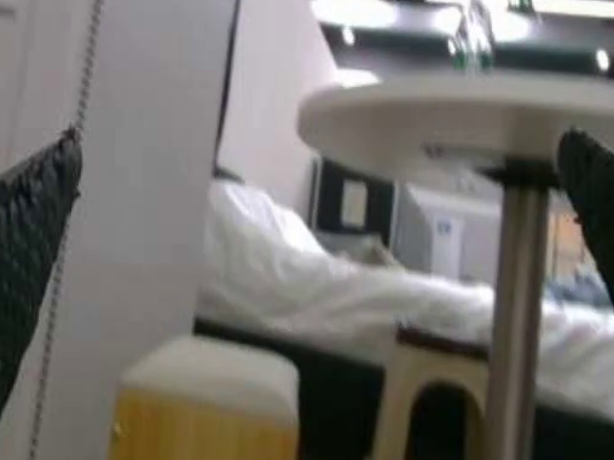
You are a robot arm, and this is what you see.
What's the z-distance of point 343,362 from the camera? Use feet. Digits only. -> 6.5
which of point 409,327 and point 503,348 does the camera see from farther away -> point 409,327
quick q: point 232,222 under 10ft from the cam? Yes or no? -> yes
which is deeper point 193,0 or point 548,443 -> point 548,443
